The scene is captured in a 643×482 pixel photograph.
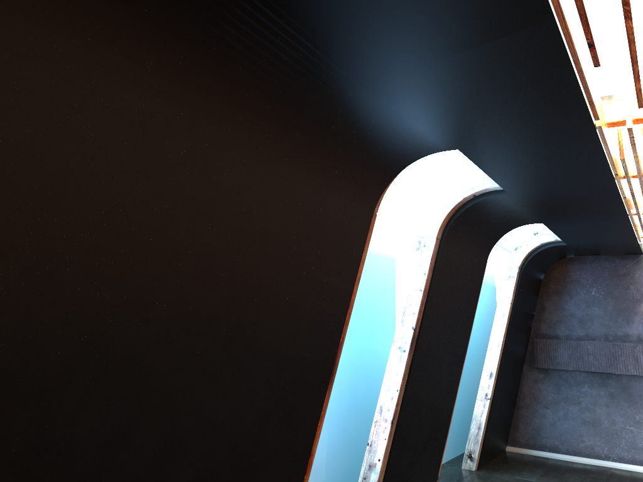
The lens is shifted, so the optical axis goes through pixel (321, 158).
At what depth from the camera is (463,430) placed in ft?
28.3

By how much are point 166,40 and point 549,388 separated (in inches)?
345

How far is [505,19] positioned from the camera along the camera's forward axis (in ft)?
7.31

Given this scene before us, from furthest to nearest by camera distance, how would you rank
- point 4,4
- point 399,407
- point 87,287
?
point 399,407
point 87,287
point 4,4

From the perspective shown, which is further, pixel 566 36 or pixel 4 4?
pixel 566 36

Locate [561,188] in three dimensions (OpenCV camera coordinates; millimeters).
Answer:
(2062, 260, 4740)

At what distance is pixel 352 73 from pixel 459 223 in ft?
10.1

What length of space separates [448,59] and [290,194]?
1199 mm

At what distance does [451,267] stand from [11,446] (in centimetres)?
427

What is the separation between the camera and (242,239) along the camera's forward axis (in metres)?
2.91

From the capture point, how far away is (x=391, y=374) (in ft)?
16.6

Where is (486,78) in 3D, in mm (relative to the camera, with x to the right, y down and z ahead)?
(824, -400, 2744)

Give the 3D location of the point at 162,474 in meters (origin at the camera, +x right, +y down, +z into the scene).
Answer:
(-0.77, 1.54, 2.68)

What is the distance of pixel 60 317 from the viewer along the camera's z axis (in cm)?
212

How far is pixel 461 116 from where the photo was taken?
3244 mm

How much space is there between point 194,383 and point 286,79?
1.59 metres

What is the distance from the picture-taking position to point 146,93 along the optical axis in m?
2.28

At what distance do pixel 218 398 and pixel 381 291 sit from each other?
4.01 m

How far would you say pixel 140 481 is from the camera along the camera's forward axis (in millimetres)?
2572

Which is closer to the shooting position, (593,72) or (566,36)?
(566,36)

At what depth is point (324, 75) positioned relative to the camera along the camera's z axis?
277 cm

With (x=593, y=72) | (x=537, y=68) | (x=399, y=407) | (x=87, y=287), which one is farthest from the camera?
(x=399, y=407)

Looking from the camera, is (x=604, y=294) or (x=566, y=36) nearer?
(x=566, y=36)
